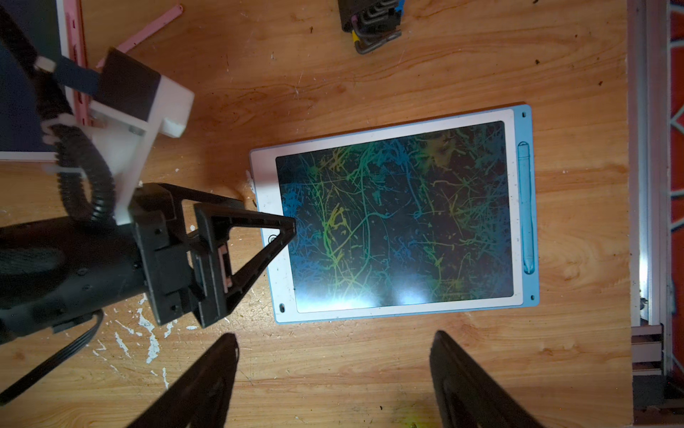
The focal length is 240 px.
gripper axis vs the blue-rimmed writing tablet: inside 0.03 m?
No.

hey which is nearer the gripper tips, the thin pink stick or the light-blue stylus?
The light-blue stylus.

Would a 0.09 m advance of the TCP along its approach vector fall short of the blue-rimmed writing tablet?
Yes.

